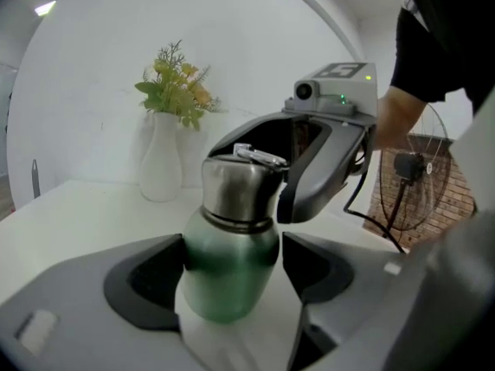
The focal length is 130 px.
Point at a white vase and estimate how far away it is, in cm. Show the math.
Pixel: (162, 168)
Endpoints: (144, 157), (178, 157)
Apparent size = 178 - 144 = 34 px
Physical size ≈ 7.8 cm
Depth = focal length * physical size / apparent size = 130 * 7.8 / 34 = 29.8 cm
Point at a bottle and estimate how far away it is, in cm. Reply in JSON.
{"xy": [231, 236], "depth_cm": 7.7}
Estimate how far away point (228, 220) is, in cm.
8.1
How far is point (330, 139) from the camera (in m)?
0.07
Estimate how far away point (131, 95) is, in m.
0.29
